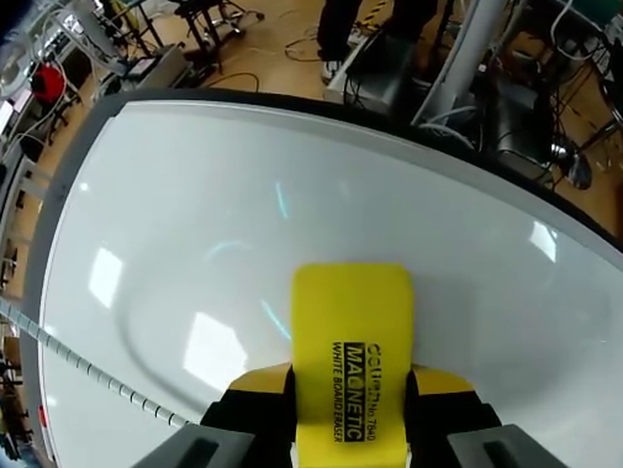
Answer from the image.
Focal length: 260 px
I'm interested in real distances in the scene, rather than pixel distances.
| d(the spot at pixel x=462, y=390, the spot at pixel x=159, y=262) | 175 mm |
| depth reading for the spot at pixel x=223, y=380 | 123 mm |
| how much farther the spot at pixel x=159, y=262 is than the spot at pixel x=407, y=316 | 61 mm |
| depth reading for the spot at pixel x=558, y=317 | 98 mm |
| the spot at pixel x=462, y=390 distance from lens | 63 mm |
